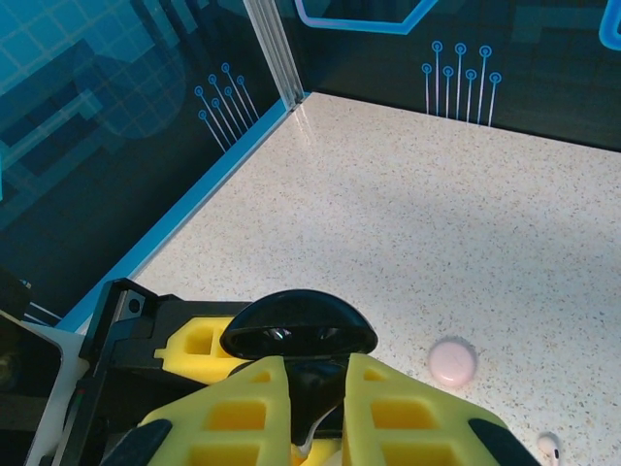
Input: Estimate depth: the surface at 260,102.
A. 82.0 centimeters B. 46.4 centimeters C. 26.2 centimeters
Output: A
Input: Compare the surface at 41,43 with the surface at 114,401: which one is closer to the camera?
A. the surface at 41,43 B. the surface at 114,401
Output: B
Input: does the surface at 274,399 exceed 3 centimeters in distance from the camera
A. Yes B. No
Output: A
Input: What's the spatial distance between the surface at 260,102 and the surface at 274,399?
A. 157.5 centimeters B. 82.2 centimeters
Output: B
